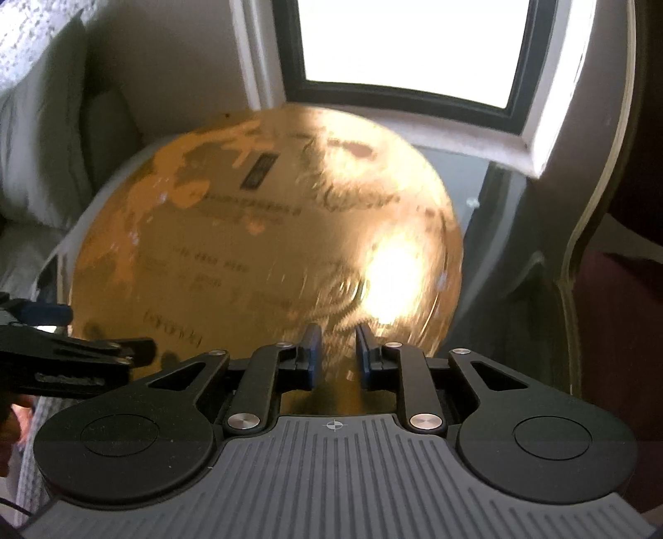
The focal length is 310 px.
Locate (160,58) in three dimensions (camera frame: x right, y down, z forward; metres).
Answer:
(-0.337, -0.390, 0.410)

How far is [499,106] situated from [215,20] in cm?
53.1

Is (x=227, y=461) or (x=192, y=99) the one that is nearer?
(x=227, y=461)

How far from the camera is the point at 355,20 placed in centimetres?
42.5

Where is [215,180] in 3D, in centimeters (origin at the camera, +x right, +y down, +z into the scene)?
(-10.1, -7.0, 23.1)

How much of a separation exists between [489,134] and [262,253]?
53.3 cm

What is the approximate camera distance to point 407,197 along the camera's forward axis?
219 mm

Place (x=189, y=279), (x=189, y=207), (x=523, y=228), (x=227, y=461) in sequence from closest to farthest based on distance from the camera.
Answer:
(x=227, y=461)
(x=189, y=279)
(x=189, y=207)
(x=523, y=228)

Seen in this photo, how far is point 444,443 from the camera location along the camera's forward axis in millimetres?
50

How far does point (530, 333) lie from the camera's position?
322mm

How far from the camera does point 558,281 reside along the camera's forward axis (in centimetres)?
38.2

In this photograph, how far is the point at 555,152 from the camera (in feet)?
1.29

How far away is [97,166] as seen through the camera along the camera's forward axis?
1.616ft

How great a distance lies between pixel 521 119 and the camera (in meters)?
0.47

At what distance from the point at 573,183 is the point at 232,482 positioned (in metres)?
0.53

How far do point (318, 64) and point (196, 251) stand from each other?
1.645 ft

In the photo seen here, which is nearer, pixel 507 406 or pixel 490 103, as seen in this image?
pixel 507 406

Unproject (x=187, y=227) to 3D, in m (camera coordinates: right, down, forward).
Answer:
(-0.114, -0.029, 0.210)

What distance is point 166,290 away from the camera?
0.18 meters

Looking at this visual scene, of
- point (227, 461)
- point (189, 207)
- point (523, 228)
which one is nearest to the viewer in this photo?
point (227, 461)

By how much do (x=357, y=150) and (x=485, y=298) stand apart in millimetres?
234

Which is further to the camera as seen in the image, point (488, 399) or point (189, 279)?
point (189, 279)

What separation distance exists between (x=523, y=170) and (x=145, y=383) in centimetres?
60.4
